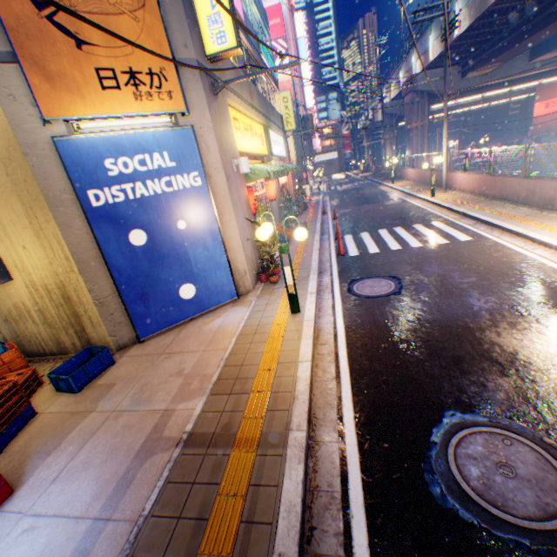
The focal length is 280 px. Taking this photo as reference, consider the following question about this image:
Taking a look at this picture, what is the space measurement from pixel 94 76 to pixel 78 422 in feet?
20.2

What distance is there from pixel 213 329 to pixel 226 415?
2761mm

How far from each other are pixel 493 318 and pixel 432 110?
44.8 metres

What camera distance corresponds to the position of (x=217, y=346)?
5.84 m

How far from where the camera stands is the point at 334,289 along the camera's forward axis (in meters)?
7.84

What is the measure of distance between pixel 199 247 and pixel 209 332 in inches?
83.3

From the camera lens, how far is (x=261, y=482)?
3072 mm

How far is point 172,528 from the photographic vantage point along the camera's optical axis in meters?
2.82

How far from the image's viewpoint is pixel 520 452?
120 inches

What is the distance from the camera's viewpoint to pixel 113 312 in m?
6.29

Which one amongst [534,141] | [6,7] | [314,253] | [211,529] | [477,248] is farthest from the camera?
[534,141]

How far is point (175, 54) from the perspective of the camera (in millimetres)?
6070

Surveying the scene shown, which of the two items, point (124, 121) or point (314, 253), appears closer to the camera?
point (124, 121)

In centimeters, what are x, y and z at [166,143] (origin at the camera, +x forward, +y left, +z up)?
(609, 244, 296)

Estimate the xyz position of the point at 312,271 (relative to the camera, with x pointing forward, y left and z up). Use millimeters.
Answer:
(8852, -1093, 207)

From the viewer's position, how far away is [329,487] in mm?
3074

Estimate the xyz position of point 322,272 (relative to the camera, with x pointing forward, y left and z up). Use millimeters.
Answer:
(9164, -1446, 186)

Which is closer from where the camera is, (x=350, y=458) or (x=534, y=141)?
(x=350, y=458)

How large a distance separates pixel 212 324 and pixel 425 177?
865 inches

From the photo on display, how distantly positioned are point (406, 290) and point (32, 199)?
8.28 m

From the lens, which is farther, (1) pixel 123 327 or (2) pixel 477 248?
(2) pixel 477 248

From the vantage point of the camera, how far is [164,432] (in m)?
4.00

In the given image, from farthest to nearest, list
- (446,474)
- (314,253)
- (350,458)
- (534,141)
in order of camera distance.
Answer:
(534,141), (314,253), (350,458), (446,474)
